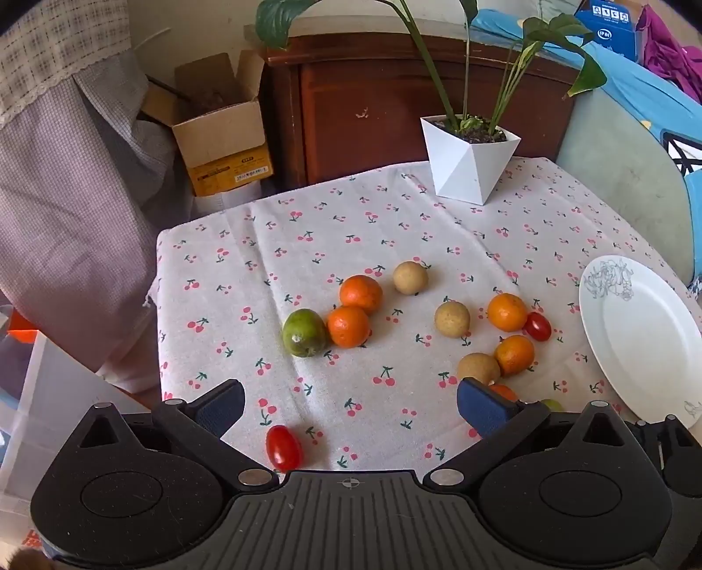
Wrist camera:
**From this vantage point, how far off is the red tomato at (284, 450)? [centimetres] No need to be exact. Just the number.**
17

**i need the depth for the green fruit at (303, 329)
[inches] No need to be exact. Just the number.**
8

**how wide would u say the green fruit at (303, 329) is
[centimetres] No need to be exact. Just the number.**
3

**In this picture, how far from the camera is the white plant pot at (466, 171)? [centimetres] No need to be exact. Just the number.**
31

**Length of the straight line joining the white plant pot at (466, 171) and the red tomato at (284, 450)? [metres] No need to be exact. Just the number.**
0.31

